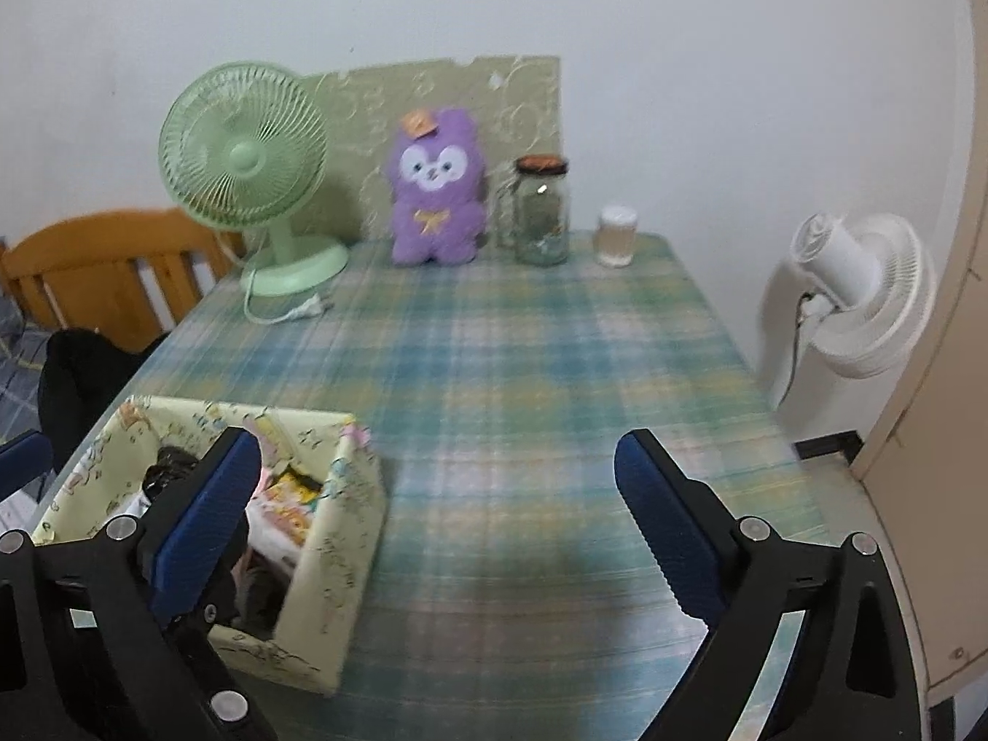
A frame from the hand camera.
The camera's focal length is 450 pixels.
<question>Is the purple plush rabbit more than 2 inches in width? Write 1 for yes and 0 for no.</question>
<answer>1</answer>
<question>I'd like the distance from the camera to the purple plush rabbit. (in inches) Roughly is fine. Spell it out.</question>
<answer>Twenty-three inches</answer>
<question>How do the pale yellow fabric box and the green fan compare, which is closer to the camera?</question>
<answer>The pale yellow fabric box</answer>
